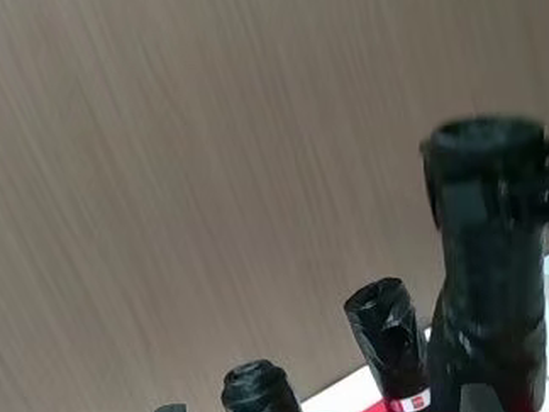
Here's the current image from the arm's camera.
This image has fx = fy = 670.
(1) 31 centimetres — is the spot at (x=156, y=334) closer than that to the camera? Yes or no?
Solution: no
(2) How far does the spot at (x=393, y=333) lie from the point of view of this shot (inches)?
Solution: 16.4 inches
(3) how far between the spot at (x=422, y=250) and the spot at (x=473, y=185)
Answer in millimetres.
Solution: 401 millimetres
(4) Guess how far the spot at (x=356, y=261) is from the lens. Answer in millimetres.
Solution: 648 millimetres
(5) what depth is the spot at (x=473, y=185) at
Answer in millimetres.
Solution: 286 millimetres
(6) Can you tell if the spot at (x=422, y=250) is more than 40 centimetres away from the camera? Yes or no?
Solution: yes
